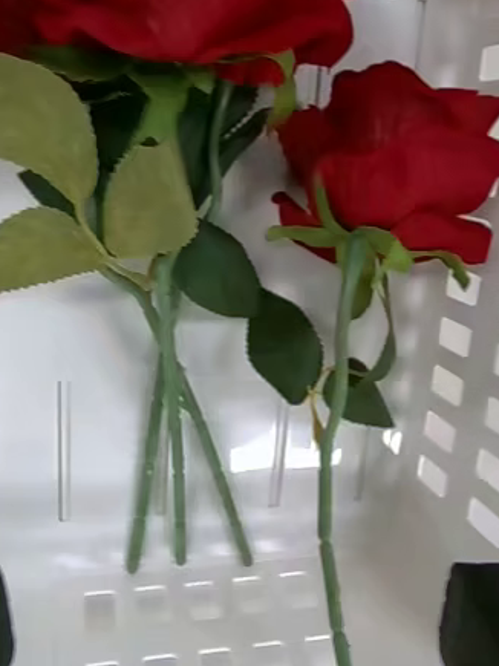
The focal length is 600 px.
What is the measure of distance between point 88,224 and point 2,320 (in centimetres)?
9.6

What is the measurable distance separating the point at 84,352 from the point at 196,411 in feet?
0.20

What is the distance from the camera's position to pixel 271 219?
0.27 metres

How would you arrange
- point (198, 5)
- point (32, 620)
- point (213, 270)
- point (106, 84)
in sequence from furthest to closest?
point (32, 620) → point (213, 270) → point (106, 84) → point (198, 5)

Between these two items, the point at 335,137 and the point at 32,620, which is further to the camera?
the point at 32,620

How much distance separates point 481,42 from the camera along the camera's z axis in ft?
0.84

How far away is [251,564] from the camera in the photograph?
327mm

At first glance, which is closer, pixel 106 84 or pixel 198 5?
pixel 198 5

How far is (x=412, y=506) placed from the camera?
33.1cm

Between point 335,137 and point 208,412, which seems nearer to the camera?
point 335,137

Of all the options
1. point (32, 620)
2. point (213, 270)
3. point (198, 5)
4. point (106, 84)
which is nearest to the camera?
point (198, 5)

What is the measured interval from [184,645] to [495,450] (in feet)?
0.54

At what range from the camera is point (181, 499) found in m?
0.29

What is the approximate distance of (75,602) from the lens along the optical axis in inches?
11.65

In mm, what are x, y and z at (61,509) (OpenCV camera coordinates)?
(-90, 84, 291)

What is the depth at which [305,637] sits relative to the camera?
29.4 cm

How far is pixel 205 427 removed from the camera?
11.56 inches

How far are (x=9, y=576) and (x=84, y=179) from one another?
217 millimetres

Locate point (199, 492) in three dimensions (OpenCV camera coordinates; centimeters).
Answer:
(-2.5, 7.9, 30.8)

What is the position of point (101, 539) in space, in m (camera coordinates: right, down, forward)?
(-0.073, 0.102, 0.302)

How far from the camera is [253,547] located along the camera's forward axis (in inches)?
12.83

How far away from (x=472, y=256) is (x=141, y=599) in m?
0.22

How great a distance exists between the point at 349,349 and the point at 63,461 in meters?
0.15
